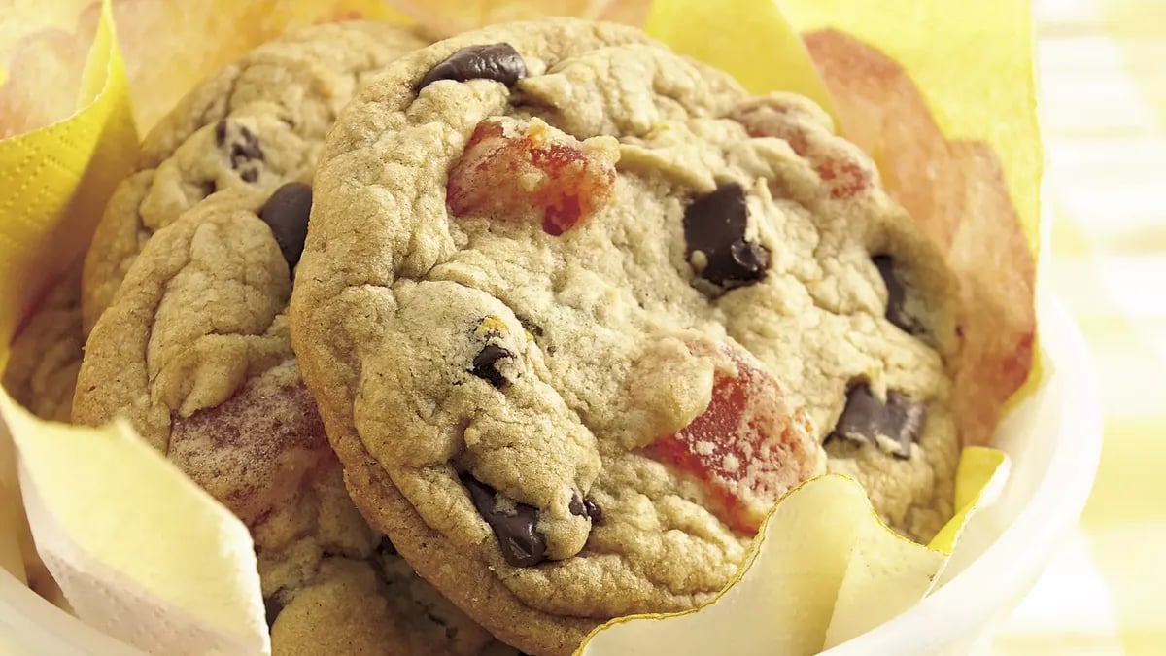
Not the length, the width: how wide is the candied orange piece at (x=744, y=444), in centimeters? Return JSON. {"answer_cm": 1.8}
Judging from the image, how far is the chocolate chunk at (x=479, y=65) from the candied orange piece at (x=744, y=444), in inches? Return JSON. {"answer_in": 2.0}
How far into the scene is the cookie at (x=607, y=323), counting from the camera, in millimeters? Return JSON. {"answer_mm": 188}
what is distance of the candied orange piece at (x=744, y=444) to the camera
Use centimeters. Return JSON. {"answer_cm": 18.8}
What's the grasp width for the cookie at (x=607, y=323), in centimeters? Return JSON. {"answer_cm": 7.3}
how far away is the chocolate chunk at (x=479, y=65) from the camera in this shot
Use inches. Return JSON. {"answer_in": 7.6}
